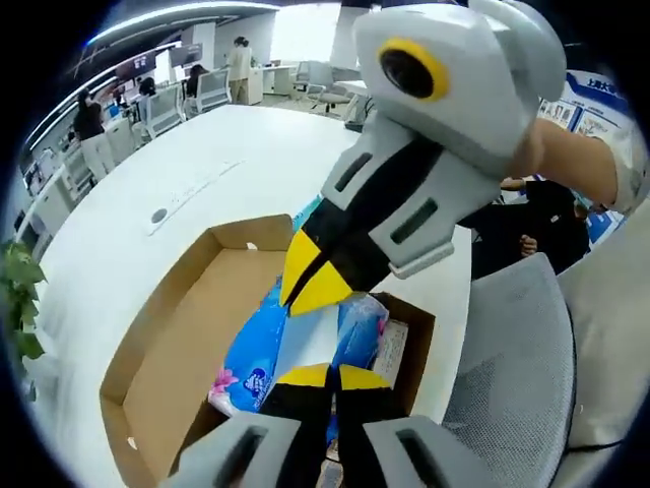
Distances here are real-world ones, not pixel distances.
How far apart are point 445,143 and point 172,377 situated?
274mm

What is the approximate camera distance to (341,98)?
211.8cm

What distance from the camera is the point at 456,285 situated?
330 millimetres

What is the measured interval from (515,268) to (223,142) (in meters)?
0.77

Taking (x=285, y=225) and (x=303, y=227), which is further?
(x=285, y=225)

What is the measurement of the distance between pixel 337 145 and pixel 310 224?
53.6 cm

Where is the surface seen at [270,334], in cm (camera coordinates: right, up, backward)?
(-3.8, -4.0, -11.6)

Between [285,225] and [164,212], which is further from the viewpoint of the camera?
[164,212]

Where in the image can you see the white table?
(152,153)

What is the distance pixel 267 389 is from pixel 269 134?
668 mm

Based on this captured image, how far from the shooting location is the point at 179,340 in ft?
0.59

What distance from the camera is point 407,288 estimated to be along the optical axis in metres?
0.31

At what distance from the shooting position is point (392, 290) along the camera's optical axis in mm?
306

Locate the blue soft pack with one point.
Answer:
(259, 346)

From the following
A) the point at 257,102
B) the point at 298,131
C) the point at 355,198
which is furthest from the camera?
the point at 257,102

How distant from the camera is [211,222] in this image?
328 mm

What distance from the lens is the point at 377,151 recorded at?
0.321 feet

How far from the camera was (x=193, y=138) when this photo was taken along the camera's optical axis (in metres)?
0.52

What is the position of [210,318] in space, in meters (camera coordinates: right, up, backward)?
(-0.125, -0.054, -0.186)
